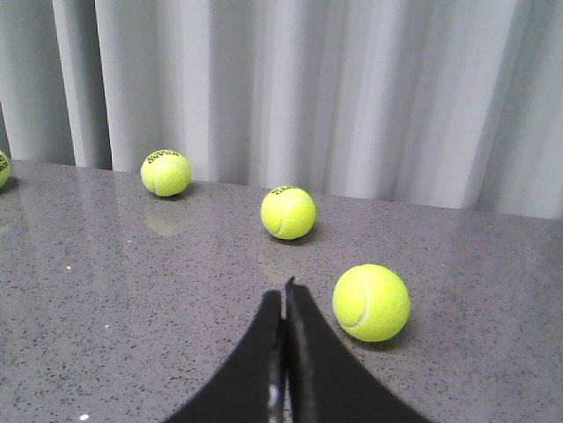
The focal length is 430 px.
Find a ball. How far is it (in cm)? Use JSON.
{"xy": [371, 302], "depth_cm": 35.6}
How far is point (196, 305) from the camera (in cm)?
41.3
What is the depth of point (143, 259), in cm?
47.8
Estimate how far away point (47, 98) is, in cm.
69.4
